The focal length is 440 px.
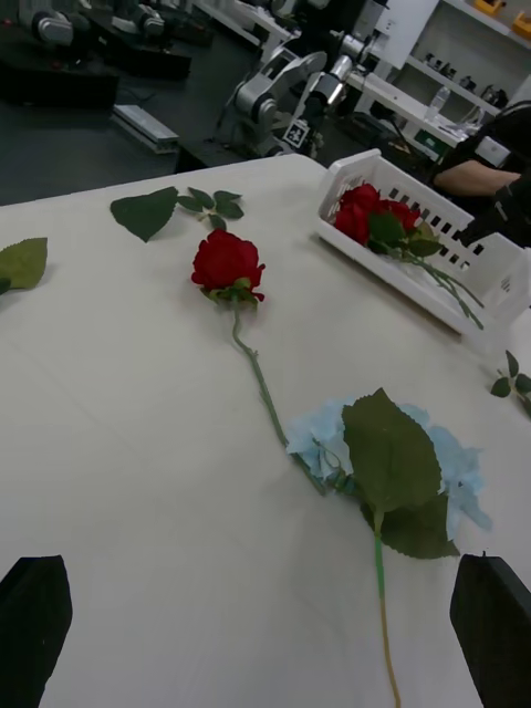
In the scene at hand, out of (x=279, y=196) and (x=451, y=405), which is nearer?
(x=451, y=405)

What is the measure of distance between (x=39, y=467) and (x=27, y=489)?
0.017m

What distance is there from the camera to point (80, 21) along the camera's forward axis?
8.131 ft

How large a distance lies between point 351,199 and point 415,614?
2.085 ft

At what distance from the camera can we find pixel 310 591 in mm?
317

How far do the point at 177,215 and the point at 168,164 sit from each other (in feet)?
7.030

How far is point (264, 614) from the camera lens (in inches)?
11.53

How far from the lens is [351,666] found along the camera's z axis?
0.292 m

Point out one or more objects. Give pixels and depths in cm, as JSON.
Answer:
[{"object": "rose", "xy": [226, 262], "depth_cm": 47.9}, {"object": "hydrangea", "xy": [443, 465], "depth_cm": 31.6}]

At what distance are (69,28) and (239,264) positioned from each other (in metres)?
2.775

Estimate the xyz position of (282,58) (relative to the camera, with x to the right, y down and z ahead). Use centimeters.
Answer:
(8.9, -135.1, 195.5)

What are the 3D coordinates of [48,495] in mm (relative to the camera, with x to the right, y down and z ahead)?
(-145, 95, 290)

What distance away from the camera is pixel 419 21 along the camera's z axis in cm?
242.1

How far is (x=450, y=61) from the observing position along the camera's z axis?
4.826 m

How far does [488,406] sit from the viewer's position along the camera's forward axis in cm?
59.6

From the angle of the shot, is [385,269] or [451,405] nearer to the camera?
[451,405]

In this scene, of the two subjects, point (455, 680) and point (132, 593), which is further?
point (455, 680)

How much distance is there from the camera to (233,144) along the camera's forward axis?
2.410 m
